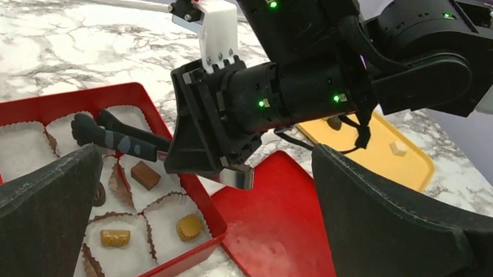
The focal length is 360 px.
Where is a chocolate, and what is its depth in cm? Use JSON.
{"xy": [143, 174], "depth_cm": 45.5}
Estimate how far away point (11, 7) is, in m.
0.61
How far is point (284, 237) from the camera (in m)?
0.48
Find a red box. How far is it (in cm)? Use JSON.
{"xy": [44, 108], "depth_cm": 44.9}
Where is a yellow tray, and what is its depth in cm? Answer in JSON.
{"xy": [409, 170], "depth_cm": 68.6}
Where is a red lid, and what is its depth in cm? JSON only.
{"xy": [276, 239], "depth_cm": 47.6}
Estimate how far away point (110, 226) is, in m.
0.41
